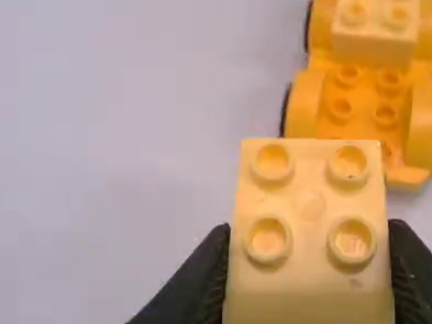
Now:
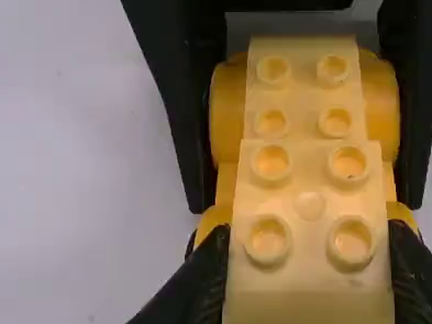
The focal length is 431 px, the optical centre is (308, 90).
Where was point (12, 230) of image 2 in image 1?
[207, 82]
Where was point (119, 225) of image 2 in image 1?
[279, 85]
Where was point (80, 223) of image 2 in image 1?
[252, 82]
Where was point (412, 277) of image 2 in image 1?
on the gripper
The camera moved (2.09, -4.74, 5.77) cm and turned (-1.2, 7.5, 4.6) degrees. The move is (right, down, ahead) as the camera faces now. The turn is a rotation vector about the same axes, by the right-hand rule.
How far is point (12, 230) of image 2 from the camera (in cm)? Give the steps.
In image 1: (207, 82)
Lens distortion: too large to triangulate
Estimated depth: about 13.5 cm
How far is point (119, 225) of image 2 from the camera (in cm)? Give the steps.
In image 1: (279, 85)
Lens distortion: small
Without the rotation = (279, 85) rotated by (1.2, -7.5, -4.6) degrees = (221, 80)
Parallax in y = 80 - 225 = -145 px
Pixels from centre = 80 - 90 = -10 px
Depth = (focal length * move down - pixels from centre * move ahead) / parallax = (431 * (-4.74) - (-10) * 5.77) / (-145) = (-2042.94 - (-57.7)) / (-145) = -1985.24 / (-145) = 13.7 cm
